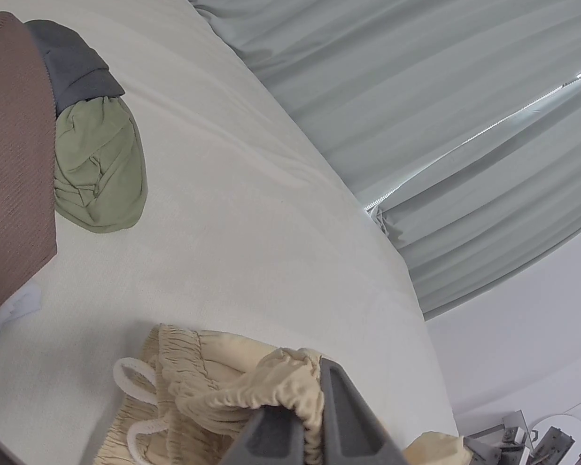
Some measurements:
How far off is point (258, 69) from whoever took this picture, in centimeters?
94.0 centimeters
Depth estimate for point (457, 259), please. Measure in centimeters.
150.6 centimeters
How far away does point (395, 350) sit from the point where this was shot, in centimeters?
58.2 centimeters
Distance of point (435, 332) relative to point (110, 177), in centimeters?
235.8 centimeters
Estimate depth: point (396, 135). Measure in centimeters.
106.8 centimeters
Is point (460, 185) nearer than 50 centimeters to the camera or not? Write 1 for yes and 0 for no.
0
